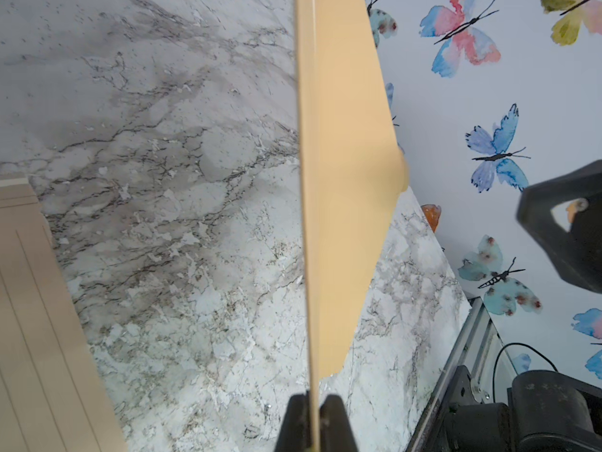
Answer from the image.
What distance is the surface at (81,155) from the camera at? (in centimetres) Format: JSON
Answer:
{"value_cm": 22.5}
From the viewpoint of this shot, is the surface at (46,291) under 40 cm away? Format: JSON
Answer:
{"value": true}
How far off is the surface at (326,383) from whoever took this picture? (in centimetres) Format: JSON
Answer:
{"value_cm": 29.5}
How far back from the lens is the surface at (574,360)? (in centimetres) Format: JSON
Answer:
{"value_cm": 57.2}
